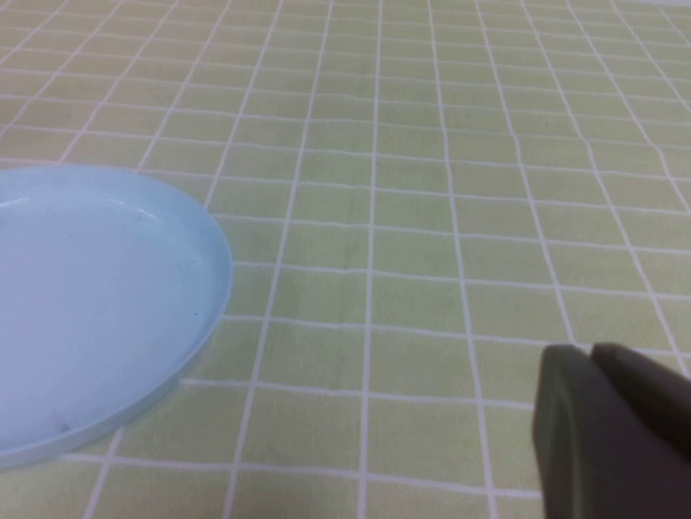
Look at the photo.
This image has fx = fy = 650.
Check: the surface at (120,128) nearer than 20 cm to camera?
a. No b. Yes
a. No
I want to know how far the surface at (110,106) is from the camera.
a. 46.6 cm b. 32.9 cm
a. 46.6 cm
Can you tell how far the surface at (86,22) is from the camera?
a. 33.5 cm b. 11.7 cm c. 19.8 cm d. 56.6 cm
d. 56.6 cm
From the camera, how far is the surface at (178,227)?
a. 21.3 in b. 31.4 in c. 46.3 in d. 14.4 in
d. 14.4 in
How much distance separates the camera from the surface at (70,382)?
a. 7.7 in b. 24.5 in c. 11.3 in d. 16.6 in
c. 11.3 in
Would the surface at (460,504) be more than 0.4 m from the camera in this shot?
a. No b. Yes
a. No
